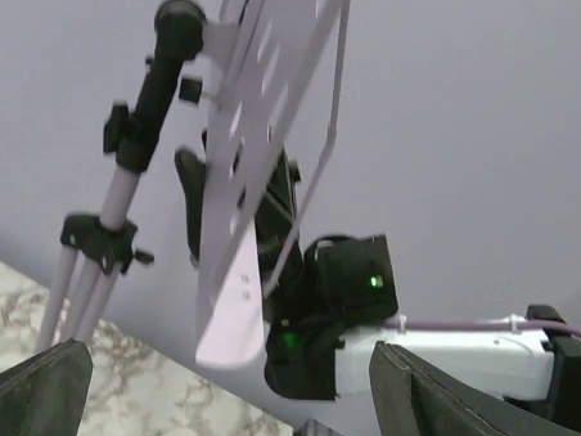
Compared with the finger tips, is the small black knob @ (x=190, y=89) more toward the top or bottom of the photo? top
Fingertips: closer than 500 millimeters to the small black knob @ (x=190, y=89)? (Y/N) Y
